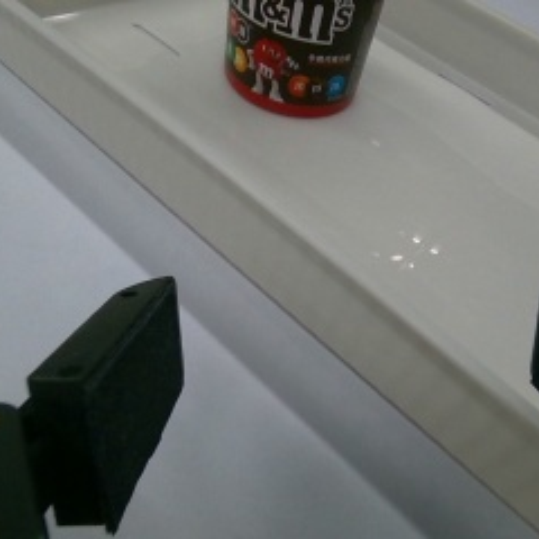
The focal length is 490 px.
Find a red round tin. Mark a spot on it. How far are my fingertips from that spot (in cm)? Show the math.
Where the fingertips would meet: at (354, 306), depth: about 11.2 cm
Red round tin: at (297, 39), depth: about 19.2 cm
Forward = object depth - fingertip depth = 19.2 - 11.2 = 8.0 cm
Right of the fingertips: about -1.6 cm
Down from the fingertips: about -10.0 cm
Total distance = sqrt(forward^2 + right^2 + down^2) = sqrt(8.0^2 + (-1.6)^2 + (-10.0)^2) = 12.9 cm
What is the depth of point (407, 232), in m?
0.195
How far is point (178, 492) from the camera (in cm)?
12.3
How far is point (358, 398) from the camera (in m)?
0.150
